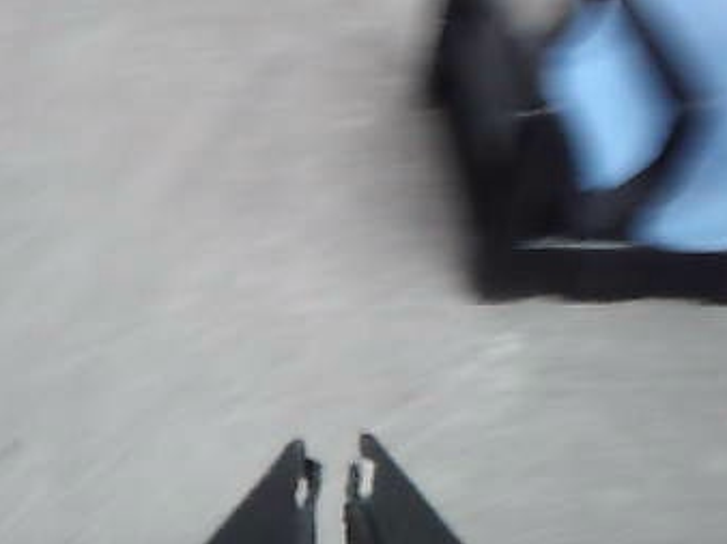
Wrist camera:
Please estimate how far pixel (581, 411) lies from pixel (61, 13). (in mm)
That's roughly 270 mm.
So which is further, pixel (216, 74) or pixel (158, 514)?
Pixel (216, 74) lies farther out.
Is pixel (201, 106) nearer to the camera than pixel (581, 411), or the other way round?
The closer one is pixel (581, 411).
How far is pixel (246, 358) from me, looking through this camera, in mm?
Roughly 294 mm.
I want to know how far pixel (61, 13) is from the camera. (in mm)
Somewhere near 408 mm.
